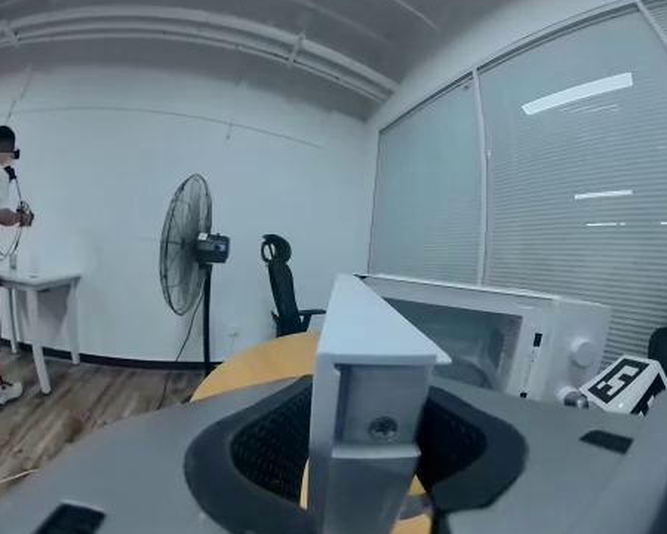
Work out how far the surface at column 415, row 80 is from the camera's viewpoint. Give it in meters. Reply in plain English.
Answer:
The estimated depth of the surface at column 415, row 80 from the camera is 1.55 m.
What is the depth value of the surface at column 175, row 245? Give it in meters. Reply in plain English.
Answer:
Along the camera's viewing axis, the surface at column 175, row 245 is 1.13 m out.
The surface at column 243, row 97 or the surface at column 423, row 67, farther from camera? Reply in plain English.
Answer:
Between the surface at column 423, row 67 and the surface at column 243, row 97, the one that lies farther from the camera is the surface at column 243, row 97.
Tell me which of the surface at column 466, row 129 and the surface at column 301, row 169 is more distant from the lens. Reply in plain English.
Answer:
Between the surface at column 466, row 129 and the surface at column 301, row 169, the object deeper in the scene is the surface at column 301, row 169.
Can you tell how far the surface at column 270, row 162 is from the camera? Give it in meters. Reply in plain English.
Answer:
In this image, the depth of the surface at column 270, row 162 is roughly 1.89 m.
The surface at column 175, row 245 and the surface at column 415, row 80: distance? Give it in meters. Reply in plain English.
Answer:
The surface at column 175, row 245 and the surface at column 415, row 80 are 2.23 m apart.
